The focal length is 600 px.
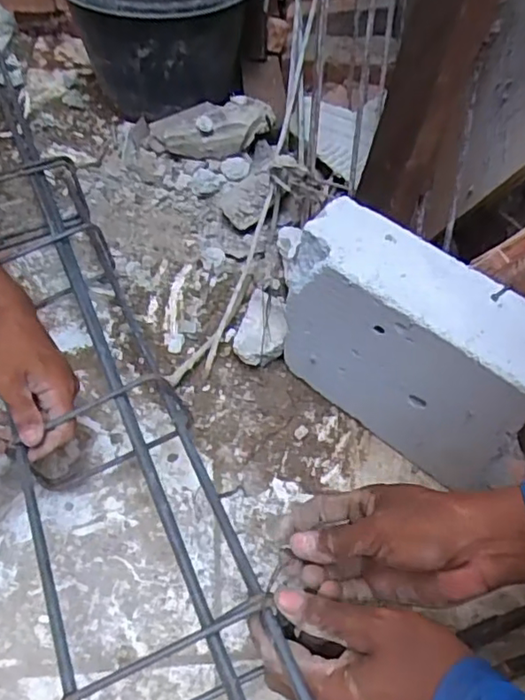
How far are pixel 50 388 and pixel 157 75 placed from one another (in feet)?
1.74

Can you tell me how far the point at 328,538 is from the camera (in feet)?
1.32

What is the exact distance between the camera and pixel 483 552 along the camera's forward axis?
1.186 ft

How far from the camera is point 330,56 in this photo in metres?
0.99

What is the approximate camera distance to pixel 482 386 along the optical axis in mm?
450

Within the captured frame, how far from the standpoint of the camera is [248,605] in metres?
0.38

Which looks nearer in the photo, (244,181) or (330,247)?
(330,247)

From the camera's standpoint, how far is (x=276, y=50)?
1.00 metres

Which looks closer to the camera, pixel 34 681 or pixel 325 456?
pixel 34 681

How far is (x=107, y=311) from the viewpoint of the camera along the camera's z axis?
71.0cm

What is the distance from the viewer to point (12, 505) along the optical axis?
569mm

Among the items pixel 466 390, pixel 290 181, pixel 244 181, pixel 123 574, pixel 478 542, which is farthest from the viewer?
pixel 244 181

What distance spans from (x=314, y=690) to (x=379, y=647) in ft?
0.15

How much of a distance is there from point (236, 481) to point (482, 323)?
27.8 centimetres

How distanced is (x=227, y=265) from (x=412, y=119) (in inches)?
11.50

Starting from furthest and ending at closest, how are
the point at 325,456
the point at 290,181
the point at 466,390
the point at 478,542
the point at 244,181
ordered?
the point at 244,181, the point at 290,181, the point at 325,456, the point at 466,390, the point at 478,542

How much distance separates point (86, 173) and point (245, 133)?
9.00 inches

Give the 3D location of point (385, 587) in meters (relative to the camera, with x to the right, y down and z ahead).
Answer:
(0.085, 0.164, 0.407)

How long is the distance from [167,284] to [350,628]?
1.615 ft

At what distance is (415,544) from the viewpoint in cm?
36.2

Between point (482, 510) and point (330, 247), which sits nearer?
point (482, 510)

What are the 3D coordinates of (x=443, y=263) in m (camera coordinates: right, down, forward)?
(0.148, -0.070, 0.490)

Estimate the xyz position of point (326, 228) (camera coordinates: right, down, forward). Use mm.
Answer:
(54, -101, 506)
